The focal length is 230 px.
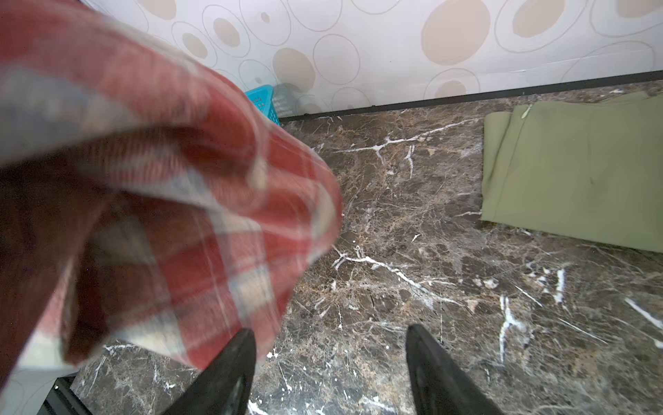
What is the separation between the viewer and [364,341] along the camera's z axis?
0.334m

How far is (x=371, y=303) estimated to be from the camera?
1.156ft

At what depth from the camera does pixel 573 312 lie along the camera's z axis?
264 millimetres

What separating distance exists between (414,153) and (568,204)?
223mm

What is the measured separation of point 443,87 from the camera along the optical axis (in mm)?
474

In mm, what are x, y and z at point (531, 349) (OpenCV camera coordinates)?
(229, 153, 265)

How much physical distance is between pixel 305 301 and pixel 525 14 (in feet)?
1.761

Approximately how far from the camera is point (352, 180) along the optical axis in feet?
1.525

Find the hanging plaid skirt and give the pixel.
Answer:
(144, 180)

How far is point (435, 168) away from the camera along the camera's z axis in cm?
40.5

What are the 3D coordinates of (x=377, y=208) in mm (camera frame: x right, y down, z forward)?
(82, 4, 416)

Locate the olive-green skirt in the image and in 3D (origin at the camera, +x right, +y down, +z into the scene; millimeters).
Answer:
(574, 168), at (327, -47, 312)

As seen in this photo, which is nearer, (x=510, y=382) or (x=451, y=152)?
(x=510, y=382)

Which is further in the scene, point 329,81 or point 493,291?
point 329,81

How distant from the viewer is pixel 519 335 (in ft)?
0.897

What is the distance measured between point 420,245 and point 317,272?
17.7 centimetres

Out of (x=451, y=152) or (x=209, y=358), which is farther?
(x=451, y=152)

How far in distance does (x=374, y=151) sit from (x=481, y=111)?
0.653ft

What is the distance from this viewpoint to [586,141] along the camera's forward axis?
307mm
